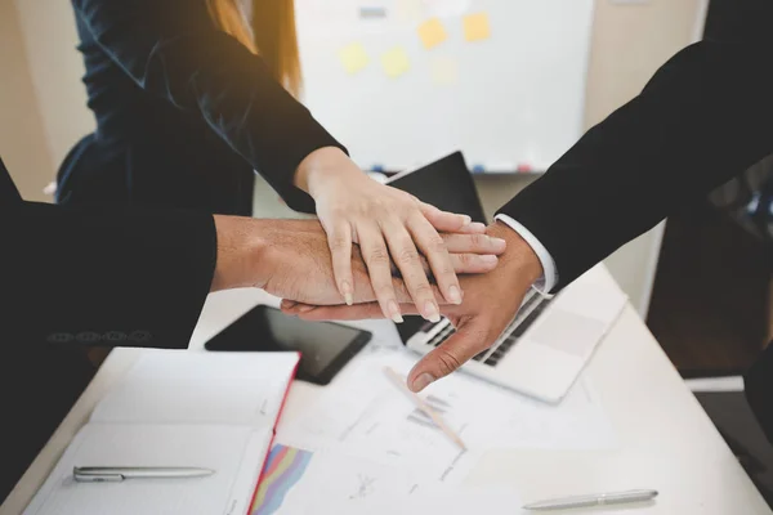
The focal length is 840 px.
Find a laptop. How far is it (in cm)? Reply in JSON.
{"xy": [539, 317], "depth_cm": 113.4}
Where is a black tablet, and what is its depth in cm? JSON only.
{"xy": [294, 336], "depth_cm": 109.4}
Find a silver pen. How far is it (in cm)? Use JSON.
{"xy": [135, 473], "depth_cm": 85.1}
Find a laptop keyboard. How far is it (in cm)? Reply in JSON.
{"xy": [508, 334], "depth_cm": 107.6}
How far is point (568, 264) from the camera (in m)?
0.977
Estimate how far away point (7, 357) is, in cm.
88.5
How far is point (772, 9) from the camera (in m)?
0.952
